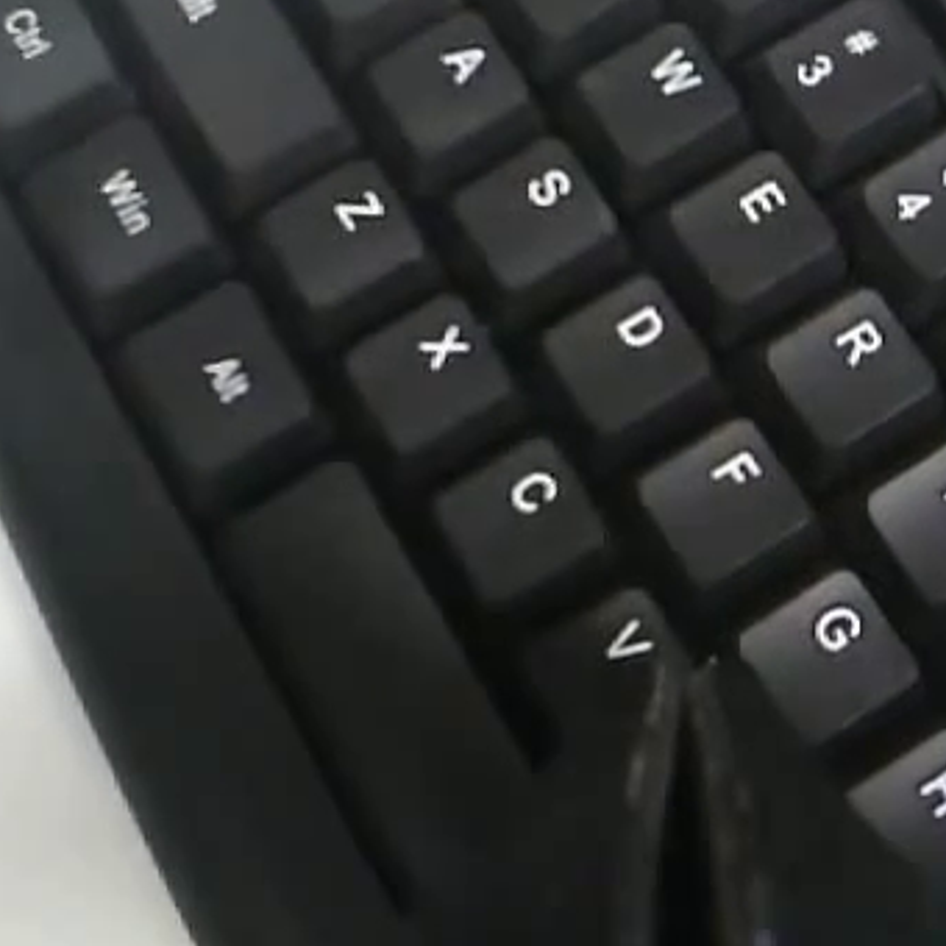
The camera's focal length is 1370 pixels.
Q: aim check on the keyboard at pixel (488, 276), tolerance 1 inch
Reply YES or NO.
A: NO
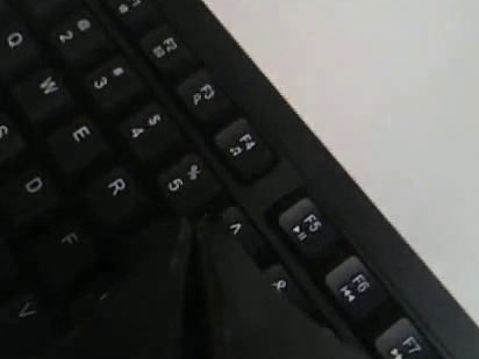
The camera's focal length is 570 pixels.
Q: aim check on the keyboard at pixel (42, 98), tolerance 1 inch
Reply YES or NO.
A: NO
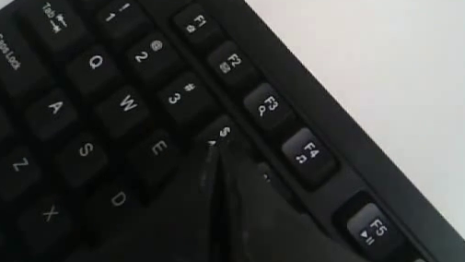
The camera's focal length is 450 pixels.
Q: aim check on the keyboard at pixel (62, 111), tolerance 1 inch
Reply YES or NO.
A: NO
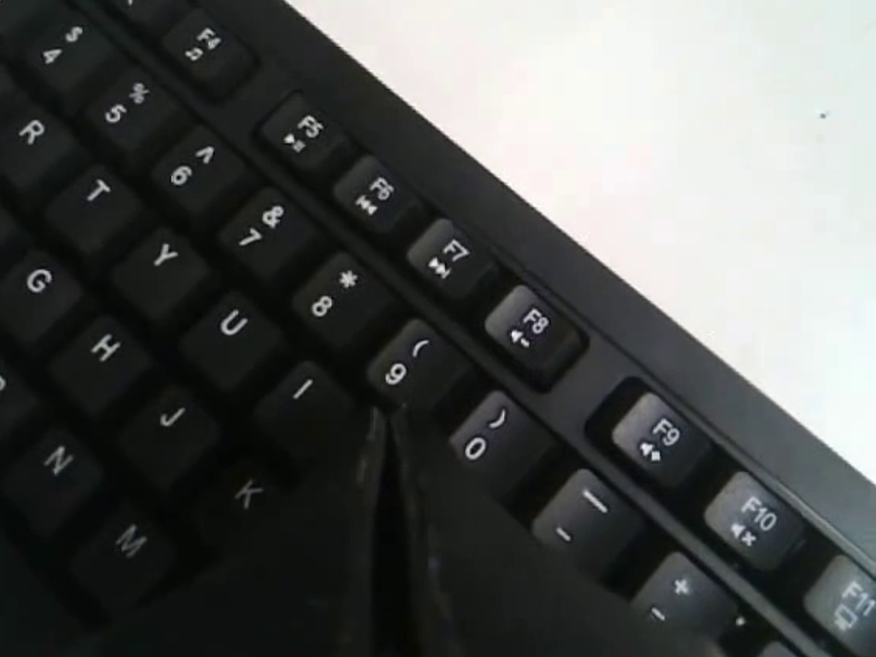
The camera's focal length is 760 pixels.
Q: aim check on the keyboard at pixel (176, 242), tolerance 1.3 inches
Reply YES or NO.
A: NO
